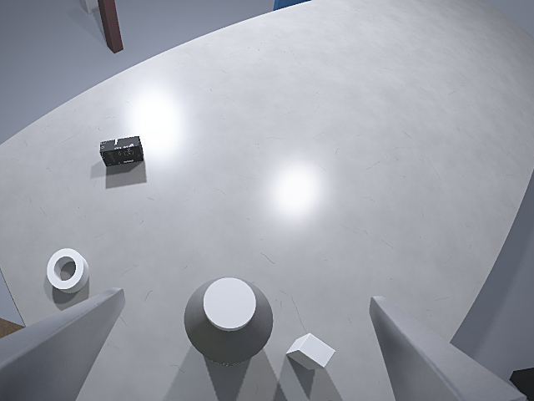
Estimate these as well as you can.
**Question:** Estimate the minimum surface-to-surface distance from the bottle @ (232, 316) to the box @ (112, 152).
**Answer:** About 9 inches

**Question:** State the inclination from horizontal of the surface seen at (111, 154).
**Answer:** About 88 deg

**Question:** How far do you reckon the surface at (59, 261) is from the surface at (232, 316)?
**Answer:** About 12 inches

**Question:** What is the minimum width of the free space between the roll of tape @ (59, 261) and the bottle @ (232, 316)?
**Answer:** About 6 inches

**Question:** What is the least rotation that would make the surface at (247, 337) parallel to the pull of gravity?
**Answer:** About 27 deg

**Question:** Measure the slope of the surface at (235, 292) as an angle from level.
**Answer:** About 0 deg

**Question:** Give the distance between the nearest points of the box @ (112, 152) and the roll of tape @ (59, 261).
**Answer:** About 5 inches

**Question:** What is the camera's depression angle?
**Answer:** About 60 deg

